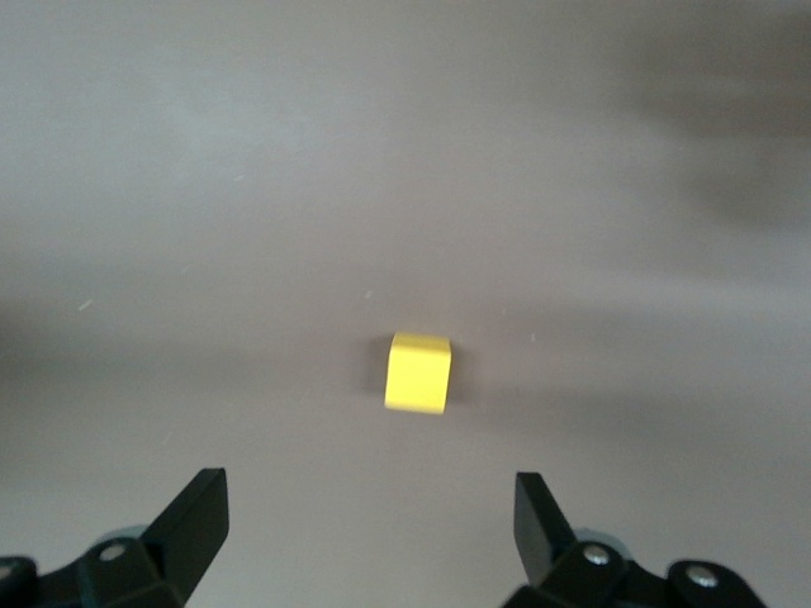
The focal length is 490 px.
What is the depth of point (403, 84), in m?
0.397
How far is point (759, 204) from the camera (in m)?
0.401
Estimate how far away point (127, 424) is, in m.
0.476
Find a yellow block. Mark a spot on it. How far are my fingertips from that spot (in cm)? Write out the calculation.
Where the fingertips would meet: at (376, 484), depth ≈ 16.4 cm
Yellow block: at (418, 357), depth ≈ 39.8 cm
Ahead = object depth - fingertip depth = 39.8 - 16.4 = 23.4 cm
Right of the fingertips ≈ 1.9 cm
Down from the fingertips ≈ -1.8 cm
Distance = sqrt(ahead^2 + right^2 + down^2) = sqrt(23.4^2 + 1.9^2 + (-1.8)^2) = 23.5 cm
